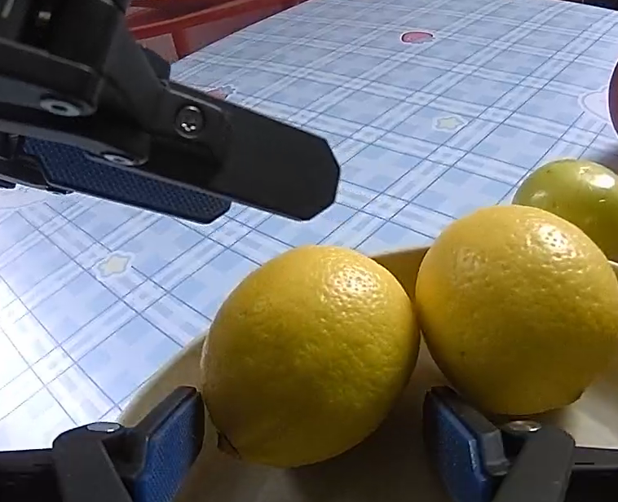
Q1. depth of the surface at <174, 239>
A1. roughly 28.2 centimeters

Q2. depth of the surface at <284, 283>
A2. roughly 12.9 centimeters

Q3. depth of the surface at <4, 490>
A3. roughly 8.0 centimeters

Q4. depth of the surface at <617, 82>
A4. roughly 24.2 centimeters

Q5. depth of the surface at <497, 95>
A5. roughly 33.5 centimeters

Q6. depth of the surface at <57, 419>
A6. roughly 20.5 centimeters

